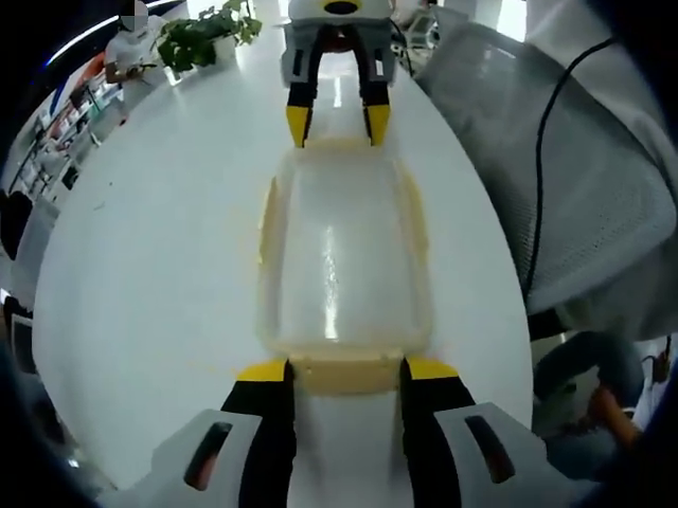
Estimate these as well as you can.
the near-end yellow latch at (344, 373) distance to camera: 4.6 inches.
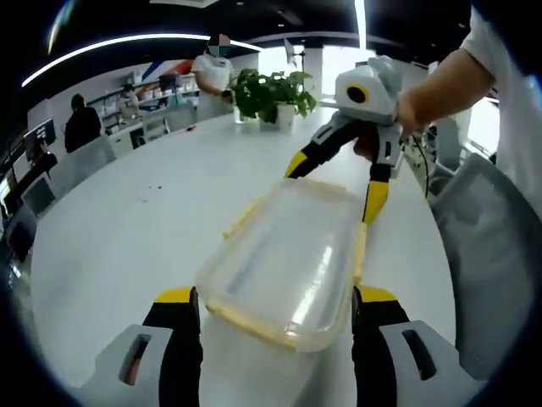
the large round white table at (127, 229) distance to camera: 9.5 inches.
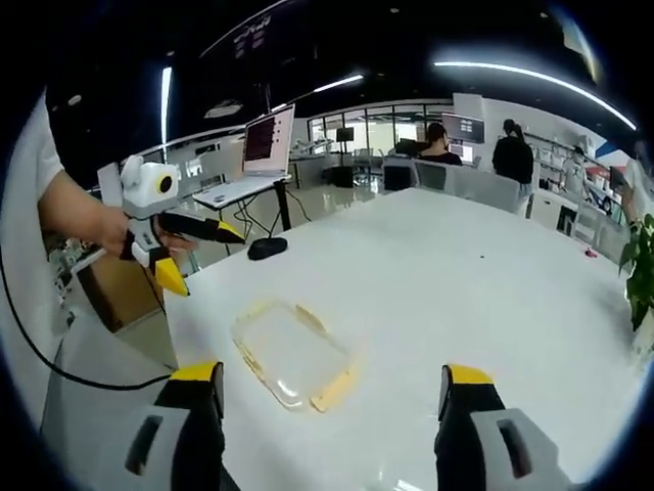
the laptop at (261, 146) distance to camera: 26.5 inches.
